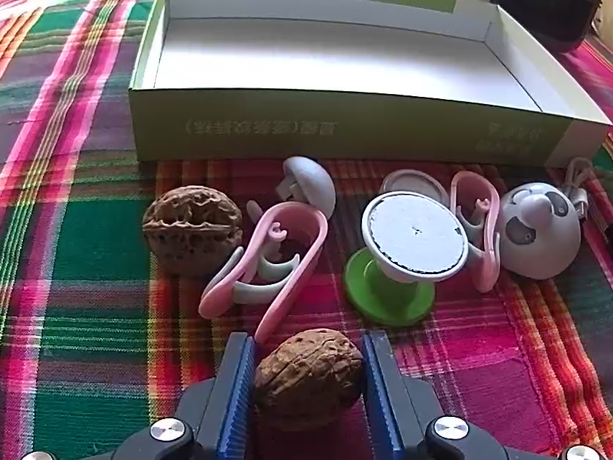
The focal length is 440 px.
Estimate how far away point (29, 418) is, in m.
0.10
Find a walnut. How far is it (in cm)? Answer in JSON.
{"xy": [303, 387], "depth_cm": 10.2}
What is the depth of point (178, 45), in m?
0.24
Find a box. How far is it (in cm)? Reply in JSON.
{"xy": [275, 66], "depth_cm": 23.3}
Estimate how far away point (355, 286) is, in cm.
14.6
